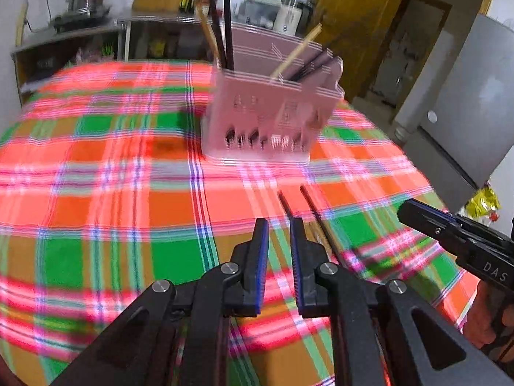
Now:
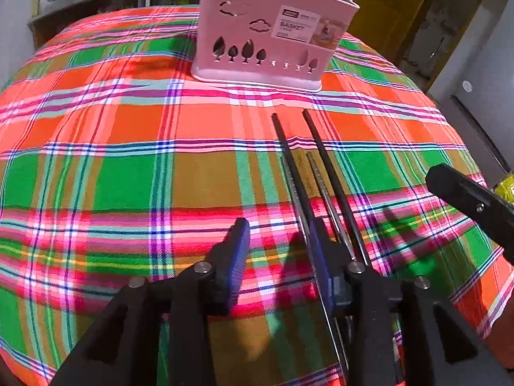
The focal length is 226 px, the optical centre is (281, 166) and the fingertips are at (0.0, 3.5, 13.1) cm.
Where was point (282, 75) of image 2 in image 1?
[280, 153]
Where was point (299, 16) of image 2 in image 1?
[297, 108]
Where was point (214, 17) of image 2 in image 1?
[226, 110]
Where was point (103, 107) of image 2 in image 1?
[135, 192]
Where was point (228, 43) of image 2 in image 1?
[237, 131]
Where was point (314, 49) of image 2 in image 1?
[307, 132]
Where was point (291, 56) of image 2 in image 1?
[288, 138]
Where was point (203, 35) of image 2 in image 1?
[217, 125]
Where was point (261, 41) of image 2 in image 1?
[265, 128]
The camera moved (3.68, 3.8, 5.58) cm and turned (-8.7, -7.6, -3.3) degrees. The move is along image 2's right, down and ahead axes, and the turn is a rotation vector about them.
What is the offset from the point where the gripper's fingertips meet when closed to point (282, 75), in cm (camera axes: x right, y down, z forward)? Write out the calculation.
Match in image 1: (280, 153)
Lens distortion: too large to triangulate
Depth by eye: about 22.3 cm
Right of the camera: about 0.1 cm
Down from the camera: about -9.5 cm
Offset = (right, down, depth) - fingertips = (0.1, -9.5, 22.3) - (0.0, 3.5, 13.1) = (0.1, -13.0, 9.2) cm
Between the fingers? no
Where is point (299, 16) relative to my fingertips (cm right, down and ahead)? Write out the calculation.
Match in image 1: (297, 108)
Lens distortion: too large to triangulate
Depth by eye: about 16.9 cm
Right of the camera: about 1.6 cm
Down from the camera: about -13.4 cm
Offset = (right, down, depth) - fingertips = (1.6, -13.4, 16.9) - (0.0, 3.5, 13.1) = (1.6, -16.9, 3.8) cm
Between the fingers? no
